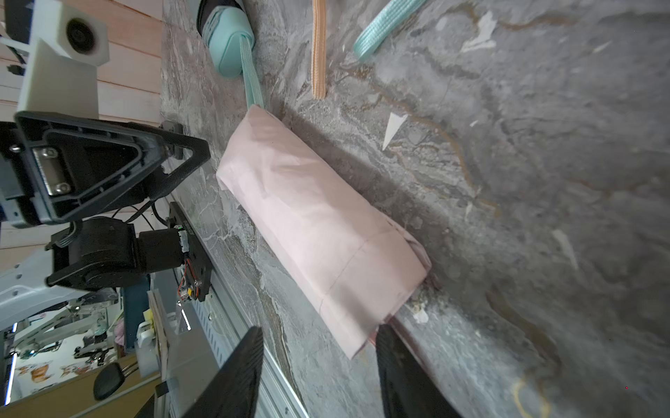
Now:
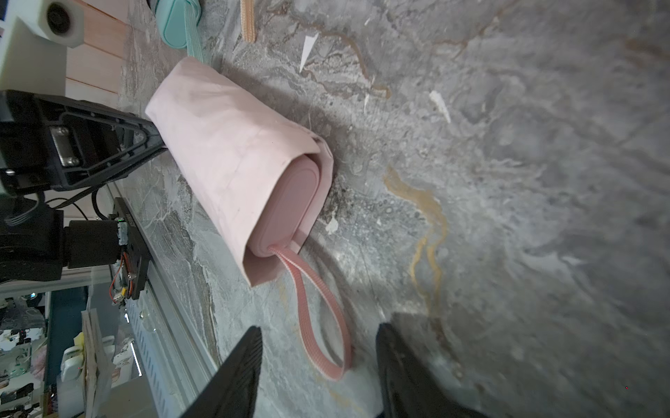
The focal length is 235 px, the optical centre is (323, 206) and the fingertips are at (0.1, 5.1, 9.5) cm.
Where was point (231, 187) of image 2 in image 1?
[335, 290]
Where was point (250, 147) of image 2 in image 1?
[354, 259]
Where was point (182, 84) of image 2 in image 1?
[260, 154]
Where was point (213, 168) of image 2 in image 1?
[311, 260]
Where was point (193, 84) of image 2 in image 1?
[271, 156]
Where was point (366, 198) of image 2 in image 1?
[464, 306]
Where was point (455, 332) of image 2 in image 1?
out of view
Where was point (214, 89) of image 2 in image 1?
[293, 163]
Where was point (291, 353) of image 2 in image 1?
[372, 408]
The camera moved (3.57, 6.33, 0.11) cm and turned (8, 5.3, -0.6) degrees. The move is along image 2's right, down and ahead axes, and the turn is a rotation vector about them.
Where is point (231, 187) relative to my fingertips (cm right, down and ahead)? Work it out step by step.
In image 1: (335, 290)
Lens distortion: small
Without the rotation = (335, 290) rotated by (-8, -5.3, 0.6) degrees = (312, 329)
Shift in y = 329 - 187 = 142 px
Pixels from centre = 329 - 206 = 123 px
Depth = (focal length * move down - pixels from centre * move ahead) / shift = (235 * 6.33 - 123 * 0.11) / 142 = (1487.55 - 13.53) / 142 = 1474.02 / 142 = 10.4 cm
Right of the camera = (x - centre x) * depth / focal length = (231 - 323) * 10.4 / 235 = -4.1 cm
Down from the camera = (y - centre y) * depth / focal length = (187 - 206) * 10.4 / 235 = -0.8 cm
From the fingertips = (right, down, depth) - fingertips = (-4.1, -0.8, 10.4) - (0.1, 5.1, 9.5) = (-4.2, -5.9, 0.9) cm
Is that point where the fingertips would close? no
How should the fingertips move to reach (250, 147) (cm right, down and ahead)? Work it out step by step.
In image 1: (354, 259)
Lens distortion: small
Without the rotation = (354, 259) rotated by (-8, -5.3, 0.6) degrees = (332, 295)
Shift in y = 295 - 147 = 148 px
Pixels from centre = 295 - 206 = 89 px
Depth = (focal length * move down - pixels from centre * move ahead) / shift = (235 * 6.33 - 89 * 0.11) / 148 = (1487.55 - 9.79) / 148 = 1477.76 / 148 = 10.0 cm
Right of the camera: about -3.1 cm
Down from the camera: about -2.3 cm
From the fingertips = (right, down, depth) - fingertips = (-3.1, -2.3, 10.0) - (0.1, 5.1, 9.5) = (-3.2, -7.4, 0.5) cm
Is that point where the fingertips would close? no
